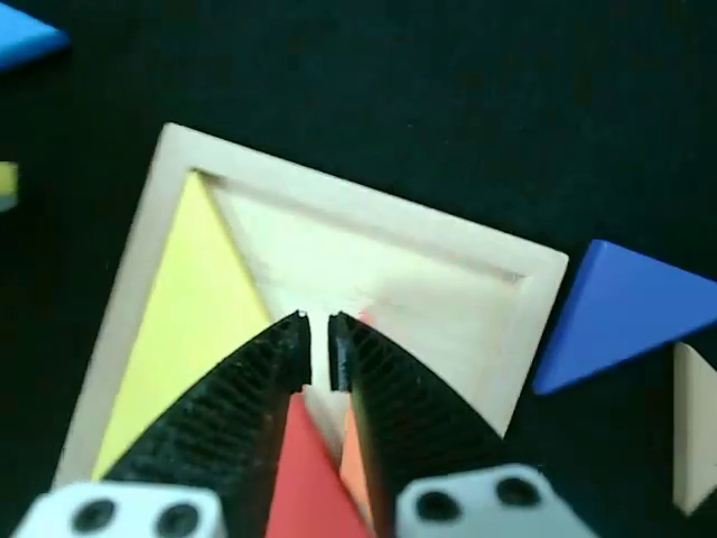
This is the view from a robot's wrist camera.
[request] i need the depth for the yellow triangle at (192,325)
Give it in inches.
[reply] 6.0in.
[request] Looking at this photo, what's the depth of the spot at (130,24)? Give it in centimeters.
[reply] 15.5cm.
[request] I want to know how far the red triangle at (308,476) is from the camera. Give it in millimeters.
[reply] 154mm.
